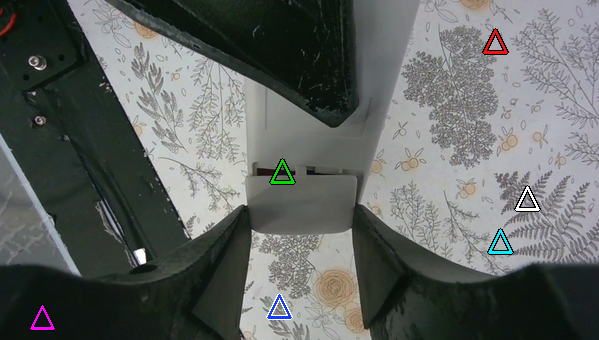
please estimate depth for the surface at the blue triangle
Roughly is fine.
31 centimeters
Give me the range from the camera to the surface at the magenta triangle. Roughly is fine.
3 centimeters
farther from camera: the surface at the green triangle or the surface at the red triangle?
the surface at the red triangle
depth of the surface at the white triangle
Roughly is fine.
29 centimeters
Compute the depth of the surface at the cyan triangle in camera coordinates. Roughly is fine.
30 centimeters
